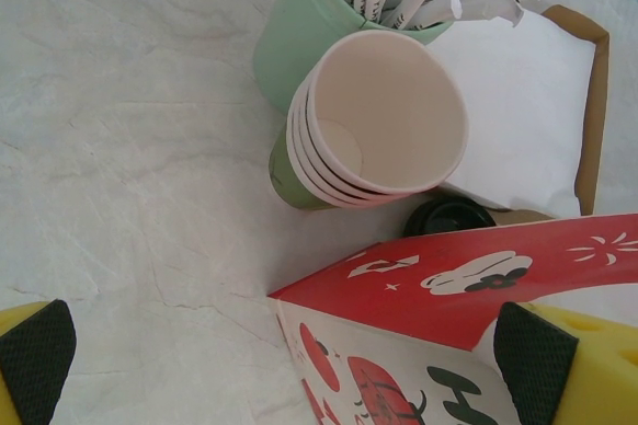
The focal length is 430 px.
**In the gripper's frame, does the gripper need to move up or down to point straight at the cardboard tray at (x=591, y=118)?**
down

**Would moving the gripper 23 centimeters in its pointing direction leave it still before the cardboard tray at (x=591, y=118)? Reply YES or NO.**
YES

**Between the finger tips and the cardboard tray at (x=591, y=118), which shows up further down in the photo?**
the finger tips

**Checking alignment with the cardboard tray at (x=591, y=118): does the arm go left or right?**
right

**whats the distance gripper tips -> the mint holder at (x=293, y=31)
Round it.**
about 22 centimeters

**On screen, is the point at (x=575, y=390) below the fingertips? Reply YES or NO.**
YES

